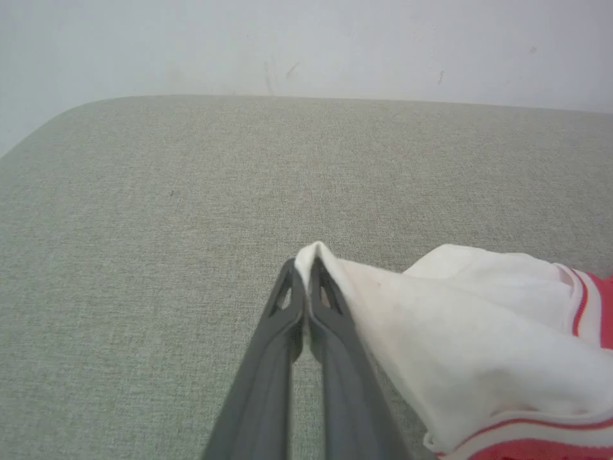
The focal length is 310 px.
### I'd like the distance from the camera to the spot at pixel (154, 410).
13.6 centimeters

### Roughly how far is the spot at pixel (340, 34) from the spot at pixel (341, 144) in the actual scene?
25.7 centimeters

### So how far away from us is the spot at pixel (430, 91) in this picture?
48.6 centimeters

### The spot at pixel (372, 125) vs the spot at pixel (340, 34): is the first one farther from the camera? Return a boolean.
False

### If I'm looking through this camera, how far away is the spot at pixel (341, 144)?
27.3 centimeters

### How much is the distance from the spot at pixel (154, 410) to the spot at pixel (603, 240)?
26.8 centimeters

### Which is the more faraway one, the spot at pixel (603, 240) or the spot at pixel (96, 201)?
The spot at pixel (96, 201)

